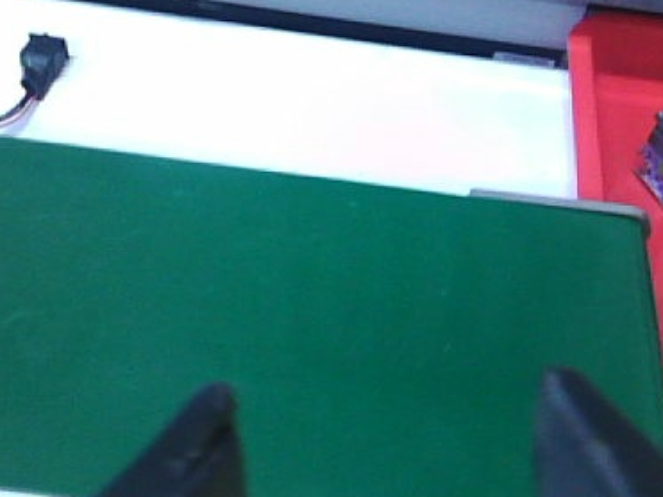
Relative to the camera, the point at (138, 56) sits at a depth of 51.4 centimetres.
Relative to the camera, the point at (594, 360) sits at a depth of 32.8 centimetres.
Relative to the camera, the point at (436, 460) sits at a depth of 30.1 centimetres.
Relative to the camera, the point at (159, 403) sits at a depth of 30.8 centimetres.
